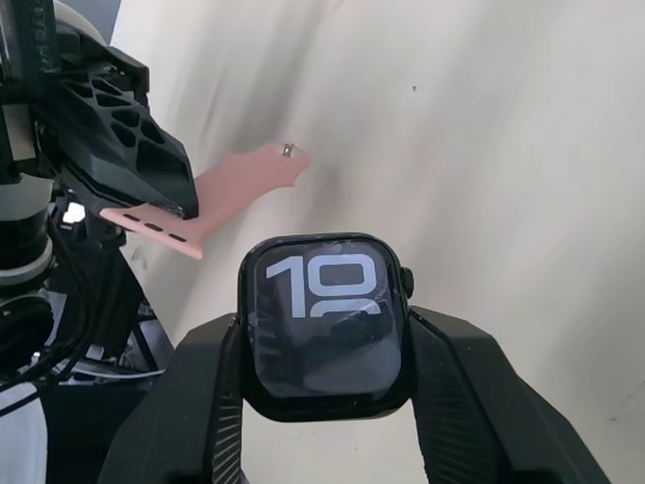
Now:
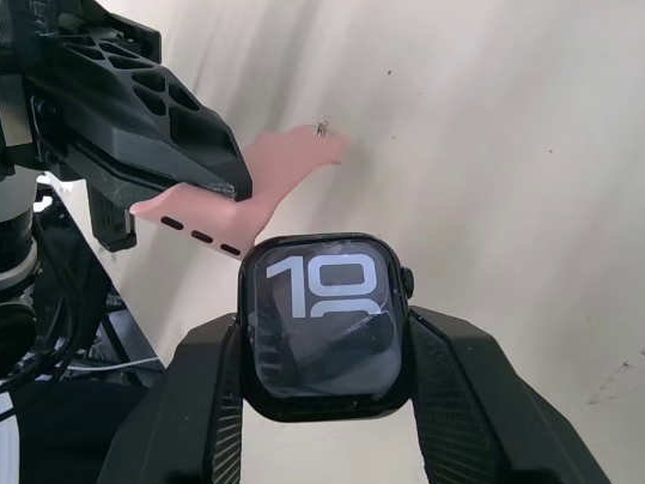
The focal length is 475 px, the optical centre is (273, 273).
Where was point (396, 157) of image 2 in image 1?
[370, 173]
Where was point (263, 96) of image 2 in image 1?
[263, 120]
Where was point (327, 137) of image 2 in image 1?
[292, 157]
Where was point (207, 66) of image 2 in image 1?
[218, 93]
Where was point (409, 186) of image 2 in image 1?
[380, 199]
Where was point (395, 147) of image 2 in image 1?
[369, 165]
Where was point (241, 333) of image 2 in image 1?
on the gripper
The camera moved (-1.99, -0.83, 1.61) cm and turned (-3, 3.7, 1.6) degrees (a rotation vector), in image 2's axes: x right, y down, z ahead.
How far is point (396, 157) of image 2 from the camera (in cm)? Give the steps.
Same point in image 1: (370, 173)
Lens distortion: small
Without the rotation = (370, 173) rotated by (3, -3.7, -1.6) degrees = (336, 146)
Shift in x = 336 - 396 = -60 px
Pixels from centre = 336 - 273 = 63 px
Depth = (focal length * move right - pixels from centre * move ahead) / shift = (475 * (-1.99) - 63 * 1.61) / (-60) = (-945.25 - 101.43) / (-60) = -1046.68 / (-60) = 17.4 cm
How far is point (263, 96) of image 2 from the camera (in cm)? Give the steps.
Same point in image 1: (263, 120)
Lens distortion: small
Without the rotation = (263, 120) rotated by (3, -3.7, -1.6) degrees = (227, 92)
Shift in x = 227 - 263 = -36 px
Pixels from centre = 227 - 273 = -46 px
Depth = (focal length * move right - pixels from centre * move ahead) / shift = (475 * (-1.99) - (-46) * 1.61) / (-36) = (-945.25 - (-74.06)) / (-36) = -871.19 / (-36) = 24.2 cm
